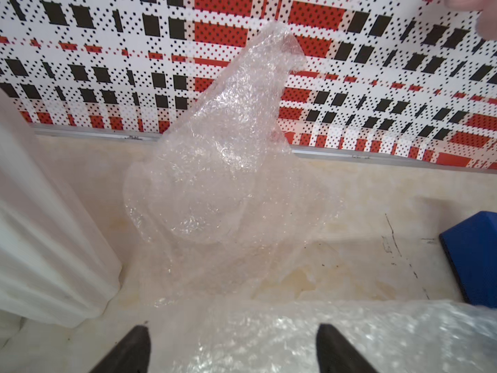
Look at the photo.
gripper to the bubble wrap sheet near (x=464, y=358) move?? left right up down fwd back right 26 centimeters; down 17 centimeters; forward 9 centimeters
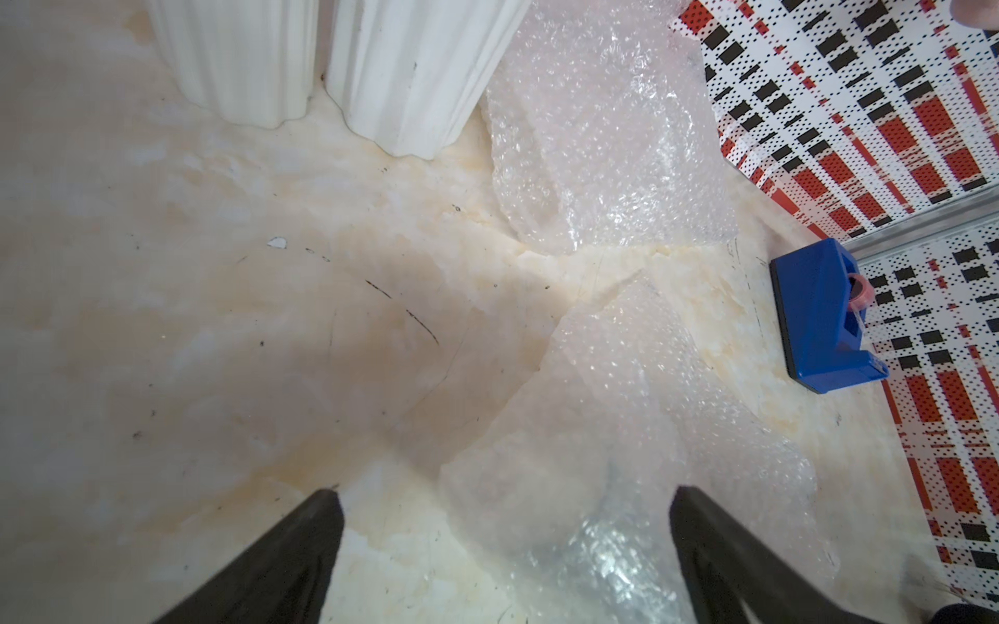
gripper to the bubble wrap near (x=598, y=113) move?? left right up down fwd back right 6 centimeters; up 9 centimeters; forward 18 centimeters
